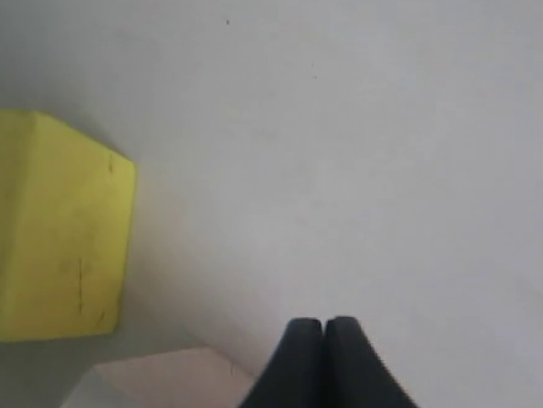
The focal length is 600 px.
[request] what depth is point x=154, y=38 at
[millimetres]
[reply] About 232 mm.
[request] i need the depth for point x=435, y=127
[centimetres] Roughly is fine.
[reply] Looks like 20 cm.
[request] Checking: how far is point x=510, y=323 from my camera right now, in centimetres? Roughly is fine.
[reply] Point x=510, y=323 sits about 19 cm away.
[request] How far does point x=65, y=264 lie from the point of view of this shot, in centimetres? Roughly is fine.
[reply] That's 18 cm.
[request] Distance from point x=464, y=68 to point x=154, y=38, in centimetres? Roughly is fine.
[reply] 11 cm
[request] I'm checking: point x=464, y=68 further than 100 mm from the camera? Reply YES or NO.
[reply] YES
